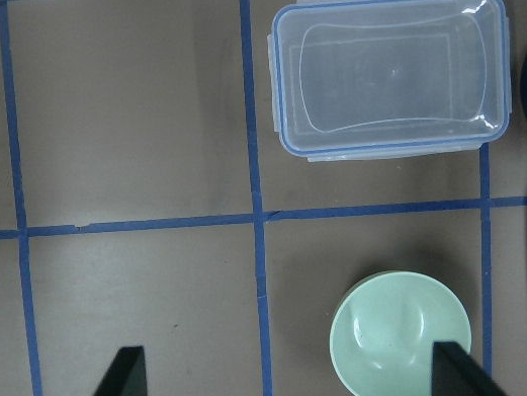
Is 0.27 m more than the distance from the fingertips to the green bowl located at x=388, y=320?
no

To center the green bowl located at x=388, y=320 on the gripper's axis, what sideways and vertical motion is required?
right by 0.132 m, down by 0.122 m

